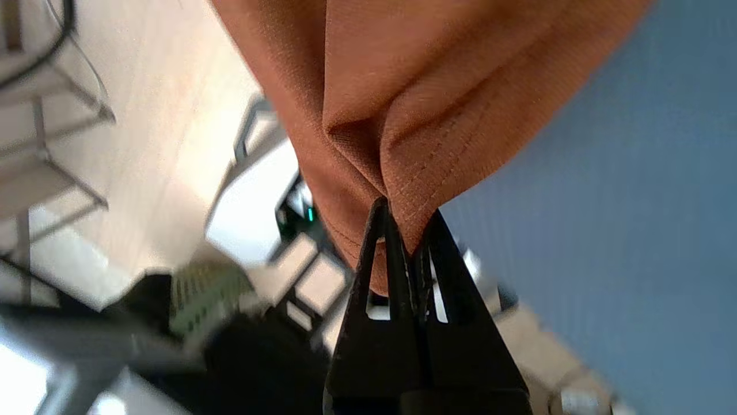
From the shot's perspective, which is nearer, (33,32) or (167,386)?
(167,386)

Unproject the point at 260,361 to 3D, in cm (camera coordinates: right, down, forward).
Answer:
(-10.2, 14.2, 34.3)

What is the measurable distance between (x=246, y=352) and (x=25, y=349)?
156mm

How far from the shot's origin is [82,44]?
102.7 cm

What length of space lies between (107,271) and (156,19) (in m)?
1.345

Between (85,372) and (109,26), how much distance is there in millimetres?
1047

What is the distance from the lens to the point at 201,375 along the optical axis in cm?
29.5

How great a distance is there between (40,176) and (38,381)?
155.2 cm

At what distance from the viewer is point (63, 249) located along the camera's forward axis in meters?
1.764

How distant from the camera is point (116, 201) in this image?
1.404 metres

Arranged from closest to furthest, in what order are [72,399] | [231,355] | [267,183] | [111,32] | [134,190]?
[72,399] → [231,355] → [267,183] → [111,32] → [134,190]

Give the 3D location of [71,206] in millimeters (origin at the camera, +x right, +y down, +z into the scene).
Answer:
(-1233, -10, 1509)

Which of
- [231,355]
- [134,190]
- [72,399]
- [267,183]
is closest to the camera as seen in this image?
[72,399]

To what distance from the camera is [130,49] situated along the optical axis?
978 millimetres

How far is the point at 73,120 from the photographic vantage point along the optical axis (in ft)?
3.980

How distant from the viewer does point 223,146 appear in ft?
3.453

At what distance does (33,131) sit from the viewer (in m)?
1.262

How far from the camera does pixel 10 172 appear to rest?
1.326m

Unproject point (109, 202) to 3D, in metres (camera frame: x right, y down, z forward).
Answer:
(-1.017, -0.025, 1.428)

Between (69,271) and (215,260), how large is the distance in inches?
41.65

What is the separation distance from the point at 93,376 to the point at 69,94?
124.6 centimetres

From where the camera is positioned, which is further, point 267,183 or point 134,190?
point 134,190

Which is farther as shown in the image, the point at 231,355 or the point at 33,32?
the point at 33,32
